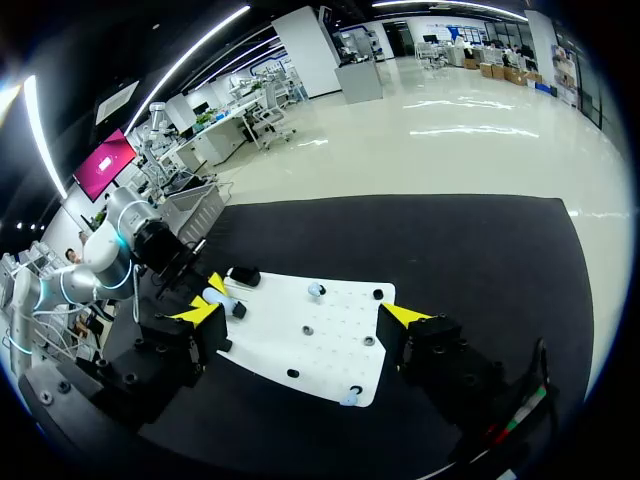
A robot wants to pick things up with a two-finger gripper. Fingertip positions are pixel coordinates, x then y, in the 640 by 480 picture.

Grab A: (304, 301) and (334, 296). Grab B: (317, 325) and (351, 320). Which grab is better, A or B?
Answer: A

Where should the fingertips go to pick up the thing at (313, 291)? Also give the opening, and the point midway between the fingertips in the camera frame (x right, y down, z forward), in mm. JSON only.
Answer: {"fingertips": [[307, 296], [331, 293]], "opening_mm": 34, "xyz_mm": [14, 83, 276]}

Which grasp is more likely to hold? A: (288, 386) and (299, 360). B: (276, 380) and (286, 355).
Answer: A

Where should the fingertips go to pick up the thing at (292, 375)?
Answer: [[290, 385], [298, 361]]

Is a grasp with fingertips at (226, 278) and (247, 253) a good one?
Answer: No

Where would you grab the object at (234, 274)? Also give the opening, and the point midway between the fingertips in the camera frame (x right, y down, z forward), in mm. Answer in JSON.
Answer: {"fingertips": [[244, 291], [251, 267]], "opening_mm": 48, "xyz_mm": [-102, 78, 345]}

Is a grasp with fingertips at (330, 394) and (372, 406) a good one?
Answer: Yes

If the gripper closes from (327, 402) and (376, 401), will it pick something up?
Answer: Yes

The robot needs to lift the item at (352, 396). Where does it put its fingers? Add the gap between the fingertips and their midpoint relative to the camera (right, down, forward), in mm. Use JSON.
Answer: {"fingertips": [[339, 390], [369, 399]], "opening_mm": 36, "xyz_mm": [49, 174, 176]}

